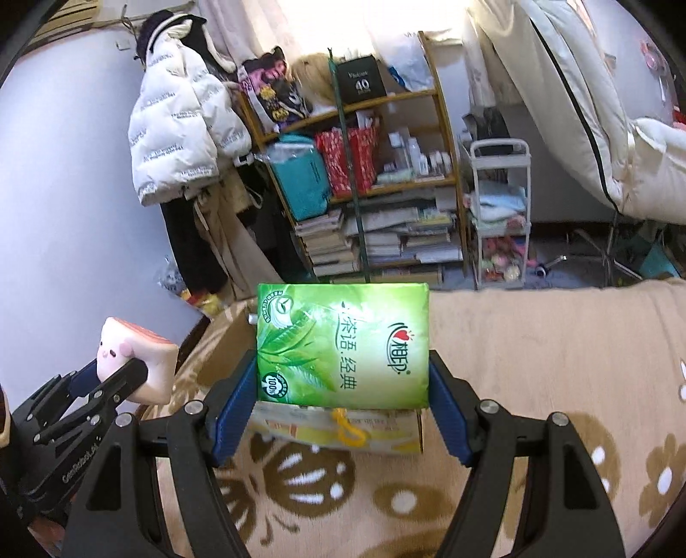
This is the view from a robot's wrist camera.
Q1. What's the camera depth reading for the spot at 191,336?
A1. 121.0 cm

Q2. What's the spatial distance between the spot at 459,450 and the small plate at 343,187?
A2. The camera can't see the small plate from here.

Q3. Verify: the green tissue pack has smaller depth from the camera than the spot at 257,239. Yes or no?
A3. yes

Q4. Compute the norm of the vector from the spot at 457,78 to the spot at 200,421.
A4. 122.9 cm

